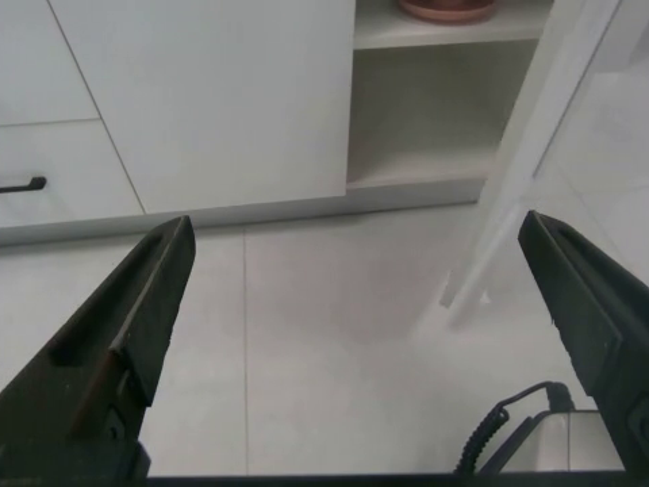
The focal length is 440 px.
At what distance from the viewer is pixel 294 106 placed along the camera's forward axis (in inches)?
27.71

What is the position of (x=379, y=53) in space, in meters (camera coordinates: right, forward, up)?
(0.141, 1.164, 0.493)

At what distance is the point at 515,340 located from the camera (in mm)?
802

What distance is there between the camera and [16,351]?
0.78 metres

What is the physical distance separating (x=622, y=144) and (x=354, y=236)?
780 mm

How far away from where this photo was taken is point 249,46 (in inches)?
24.52

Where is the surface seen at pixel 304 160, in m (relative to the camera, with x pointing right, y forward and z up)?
(-0.035, 0.789, 0.145)

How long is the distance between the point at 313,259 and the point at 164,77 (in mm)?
431

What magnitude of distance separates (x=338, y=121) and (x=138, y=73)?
0.31 m

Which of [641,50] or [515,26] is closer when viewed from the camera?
[515,26]

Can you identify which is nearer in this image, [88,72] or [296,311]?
[88,72]

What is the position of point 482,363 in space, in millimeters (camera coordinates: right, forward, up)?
(274, 773, -209)

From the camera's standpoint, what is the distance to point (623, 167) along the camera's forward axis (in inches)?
43.18

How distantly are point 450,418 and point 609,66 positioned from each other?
122.0 cm

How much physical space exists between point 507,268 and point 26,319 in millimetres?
929

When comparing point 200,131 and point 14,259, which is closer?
point 200,131

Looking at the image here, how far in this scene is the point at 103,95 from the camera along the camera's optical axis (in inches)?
25.46

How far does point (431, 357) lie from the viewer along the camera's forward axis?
779 mm

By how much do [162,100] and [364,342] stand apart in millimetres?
515

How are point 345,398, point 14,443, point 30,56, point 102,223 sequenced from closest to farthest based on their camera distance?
point 14,443 → point 30,56 → point 345,398 → point 102,223

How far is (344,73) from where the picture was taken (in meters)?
0.67

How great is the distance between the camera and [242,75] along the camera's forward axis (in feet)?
2.14

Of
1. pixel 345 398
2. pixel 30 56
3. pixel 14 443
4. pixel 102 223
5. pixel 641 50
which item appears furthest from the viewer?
pixel 641 50
